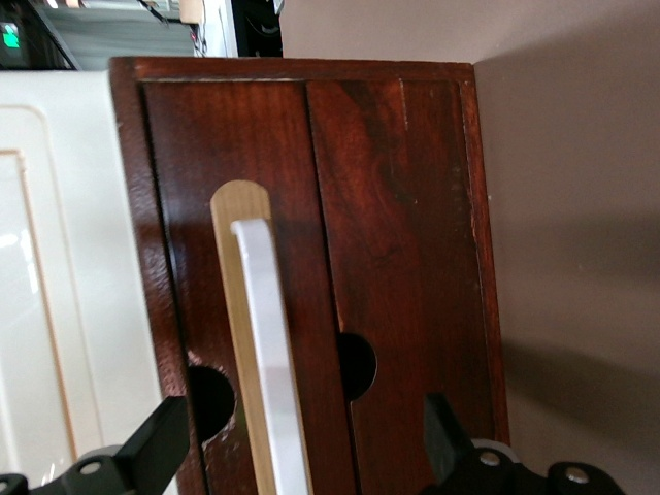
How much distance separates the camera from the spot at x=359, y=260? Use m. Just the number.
0.228
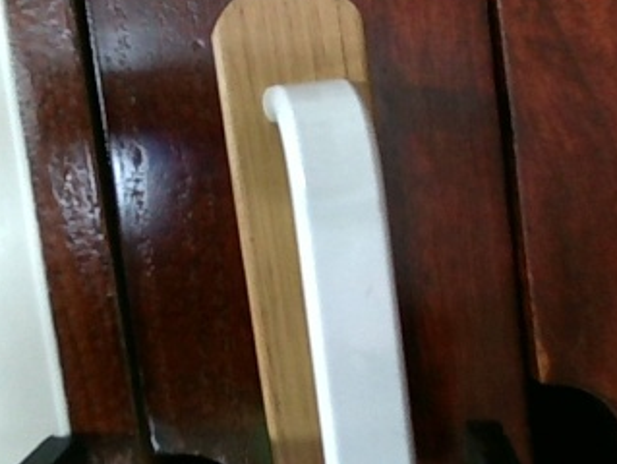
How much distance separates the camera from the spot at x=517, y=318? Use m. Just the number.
0.161
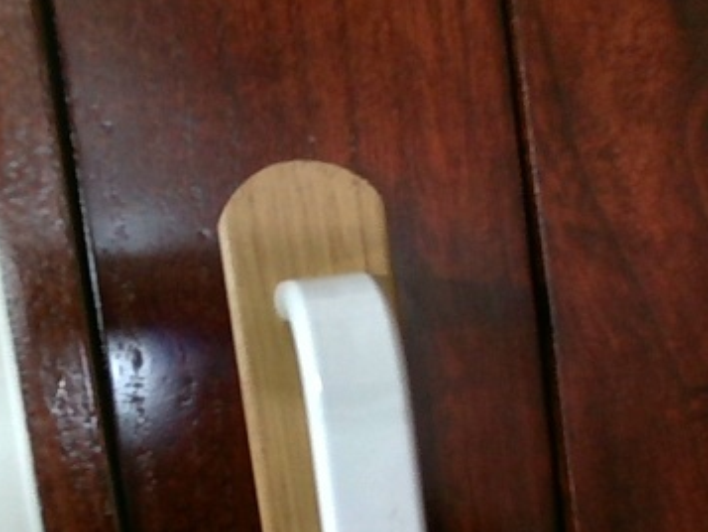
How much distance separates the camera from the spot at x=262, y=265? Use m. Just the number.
0.134
